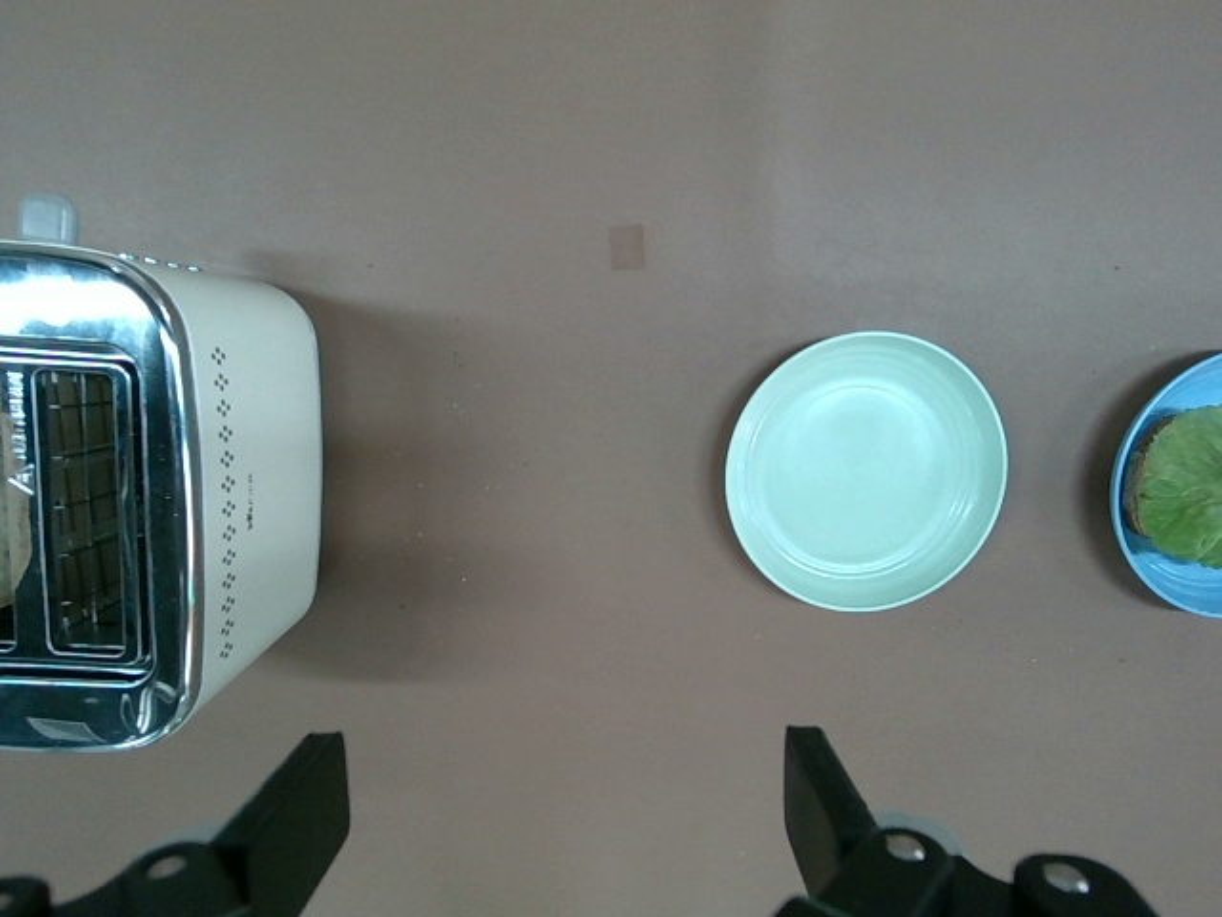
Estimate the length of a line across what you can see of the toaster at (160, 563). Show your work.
Real span ≈ 23.7 cm
Edges: (160, 264), (160, 738)
Apparent span = 738 − 264 = 474 px
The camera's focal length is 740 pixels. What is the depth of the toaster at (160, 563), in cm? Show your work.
Distance from the camera = focal length × real span ÷ apparent span = 740 × 23.7 ÷ 474 = 37.0 cm
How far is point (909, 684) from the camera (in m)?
0.567
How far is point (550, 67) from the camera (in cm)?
49.1
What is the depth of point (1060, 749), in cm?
57.7
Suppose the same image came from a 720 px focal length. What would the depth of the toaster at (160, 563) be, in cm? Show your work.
Distance from the camera = focal length × real span ÷ apparent span = 720 × 23.7 ÷ 474 = 36.0 cm
